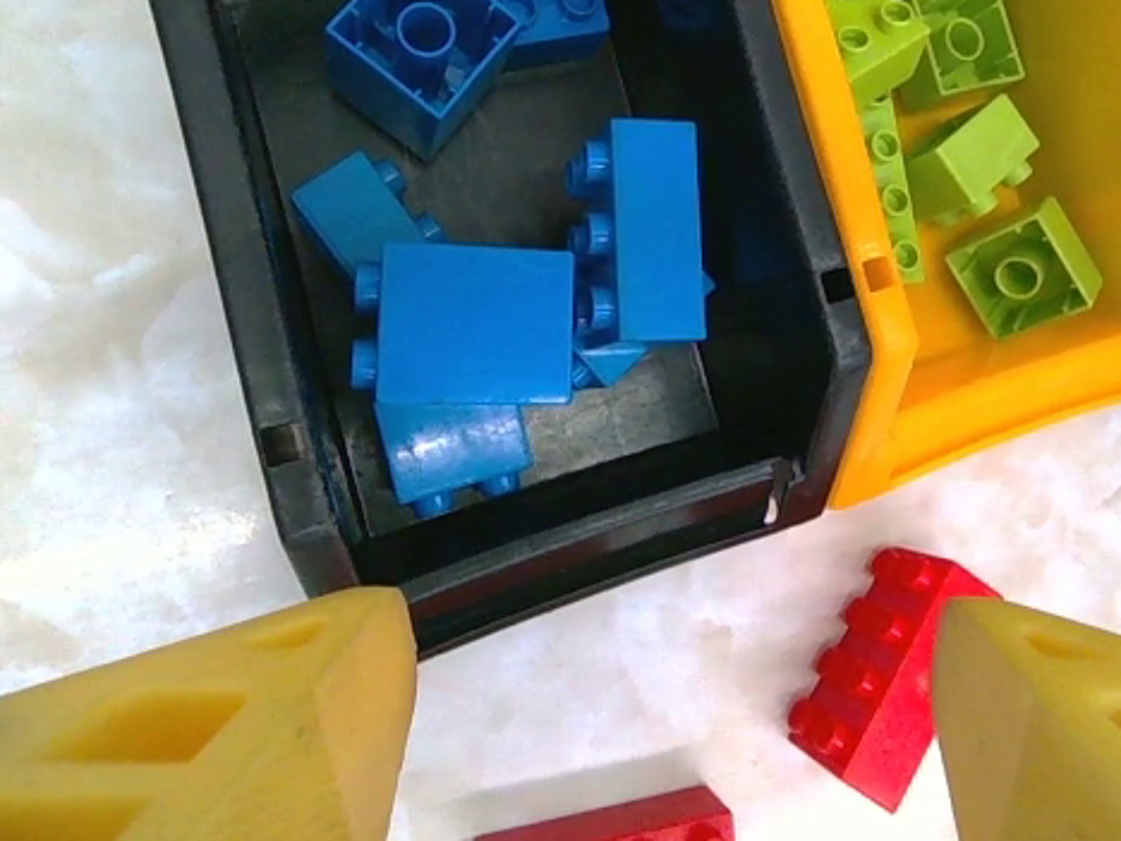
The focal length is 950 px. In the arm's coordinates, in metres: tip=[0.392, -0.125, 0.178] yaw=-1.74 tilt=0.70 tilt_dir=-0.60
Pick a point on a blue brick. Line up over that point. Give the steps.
Blue brick: pixel (420, 44)
Where the gripper would land: (491, 543)
Error right in the picture: about -0.020 m
Error up in the picture: about 0.113 m
Picture right, in the arm's axes = (cos(yaw), sin(yaw)) = (cos(-1.74), sin(-1.74)) = (-0.168, -0.986)
Picture up, in the arm's axes = (-sin(yaw), cos(yaw)) = (0.986, -0.168)
Move = error right * picture right + error up * picture up = -0.020 * (-0.168, -0.986) + 0.113 * (0.986, -0.168) = (0.115, 0.001) m
Goal = tip + move = (0.392, -0.125) + (0.115, 0.001) = (0.507, -0.124) m
Length of the move = sqrt(0.115^2 + 0.001^2) = 0.115 m
Lined up before moving (within 0.02 m)? 0.115 >= 0.02, so no
